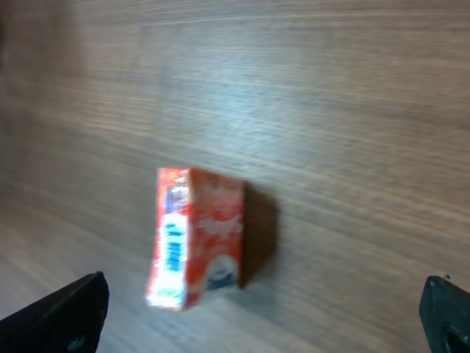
To center on the box at pixel (199, 202), the arm must translate left.
The remaining forward travel before the fingers are even with the box at pixel (199, 202) is 76 millimeters.
